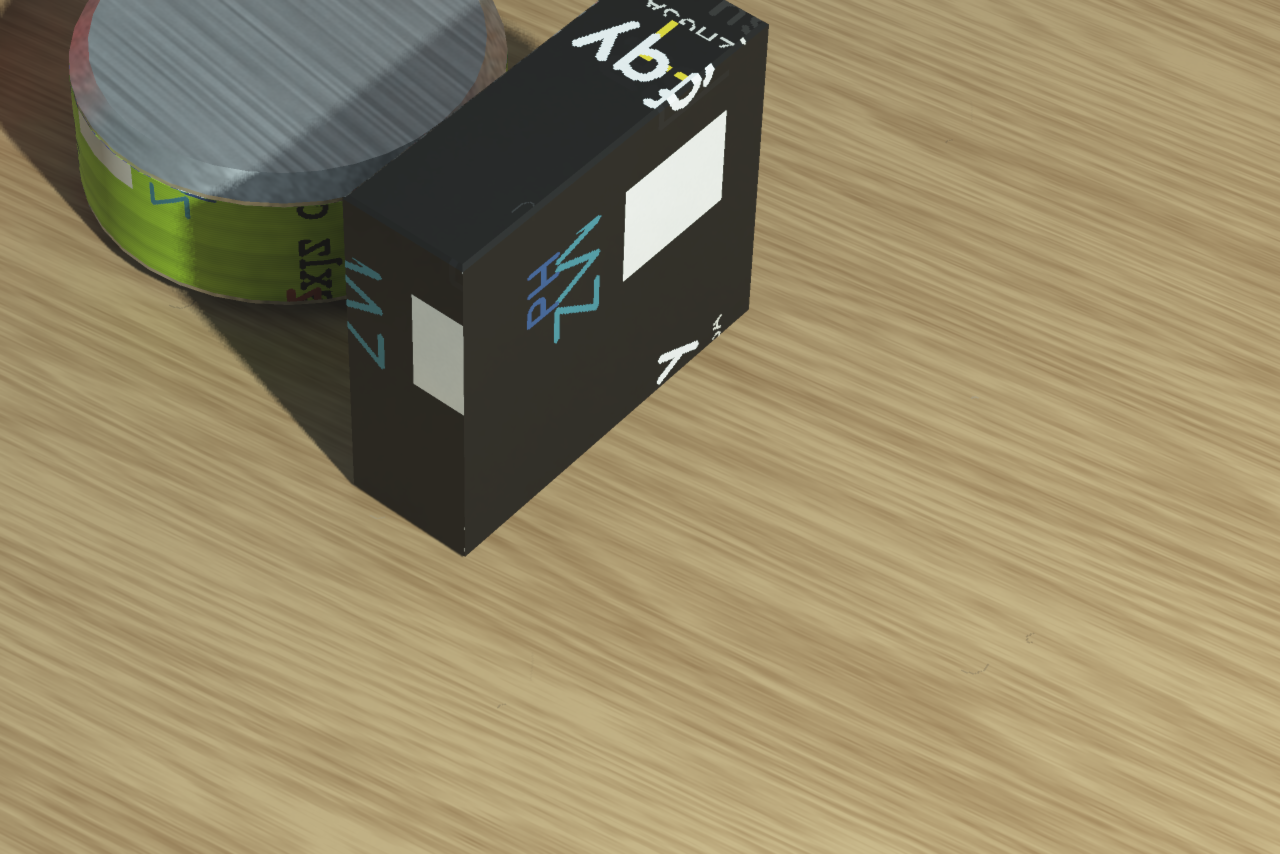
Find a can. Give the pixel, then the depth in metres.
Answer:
(260,126), 0.714 metres

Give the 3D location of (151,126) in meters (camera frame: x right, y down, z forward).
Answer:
(-0.092, -0.057, 0.713)

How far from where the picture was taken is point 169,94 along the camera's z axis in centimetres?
72.0

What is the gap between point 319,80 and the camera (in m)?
0.724

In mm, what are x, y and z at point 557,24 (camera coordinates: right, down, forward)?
(-17, -84, 789)

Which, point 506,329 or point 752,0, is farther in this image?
point 752,0

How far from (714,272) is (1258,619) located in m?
0.120

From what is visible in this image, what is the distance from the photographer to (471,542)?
0.687 meters

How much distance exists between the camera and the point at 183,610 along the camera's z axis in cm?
67.9

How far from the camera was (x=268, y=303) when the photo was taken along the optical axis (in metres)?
0.726

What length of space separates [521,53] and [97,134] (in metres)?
0.104

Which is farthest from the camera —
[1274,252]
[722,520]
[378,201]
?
[1274,252]

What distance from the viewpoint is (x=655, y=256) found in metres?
0.689

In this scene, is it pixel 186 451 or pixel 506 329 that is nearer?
pixel 506 329

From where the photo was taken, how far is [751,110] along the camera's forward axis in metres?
0.691

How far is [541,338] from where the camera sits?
669 millimetres

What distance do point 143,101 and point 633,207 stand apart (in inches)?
4.18

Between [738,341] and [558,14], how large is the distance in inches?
3.97
